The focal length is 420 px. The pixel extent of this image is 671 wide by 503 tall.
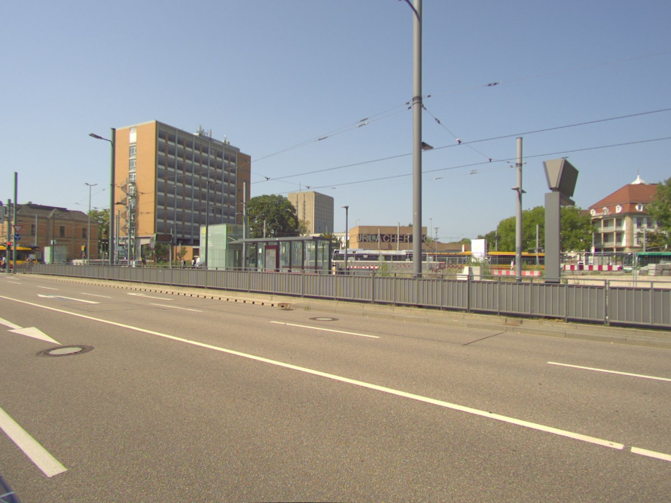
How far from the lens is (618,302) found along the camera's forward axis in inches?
353

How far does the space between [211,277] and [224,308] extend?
4595 mm

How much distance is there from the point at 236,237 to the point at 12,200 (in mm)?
21110

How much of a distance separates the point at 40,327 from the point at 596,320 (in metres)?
11.8

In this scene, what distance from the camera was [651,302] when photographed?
863 centimetres

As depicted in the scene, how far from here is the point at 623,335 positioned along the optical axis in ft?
27.7

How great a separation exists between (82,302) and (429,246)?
229 feet

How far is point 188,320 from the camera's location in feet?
32.1

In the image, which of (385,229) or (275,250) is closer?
(275,250)

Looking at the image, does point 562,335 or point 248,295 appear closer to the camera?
point 562,335

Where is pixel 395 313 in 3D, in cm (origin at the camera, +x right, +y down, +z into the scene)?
(164, 168, 1176)

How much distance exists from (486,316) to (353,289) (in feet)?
13.1

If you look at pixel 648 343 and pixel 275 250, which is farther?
pixel 275 250

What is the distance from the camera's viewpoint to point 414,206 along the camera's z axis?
11874mm

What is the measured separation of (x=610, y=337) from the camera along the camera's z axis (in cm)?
848

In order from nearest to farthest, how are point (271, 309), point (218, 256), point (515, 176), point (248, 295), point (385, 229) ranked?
point (271, 309) → point (248, 295) → point (515, 176) → point (218, 256) → point (385, 229)

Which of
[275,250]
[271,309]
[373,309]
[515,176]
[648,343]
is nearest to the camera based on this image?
[648,343]

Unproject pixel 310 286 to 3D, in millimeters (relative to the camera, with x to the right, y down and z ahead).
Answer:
(-853, 1142, 13982)

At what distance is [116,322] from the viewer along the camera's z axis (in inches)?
349

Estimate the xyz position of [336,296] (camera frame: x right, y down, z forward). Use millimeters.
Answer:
(27, 1395, 13358)

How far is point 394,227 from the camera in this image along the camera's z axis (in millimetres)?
77558

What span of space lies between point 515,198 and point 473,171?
93.5 inches

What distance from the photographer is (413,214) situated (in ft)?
38.9
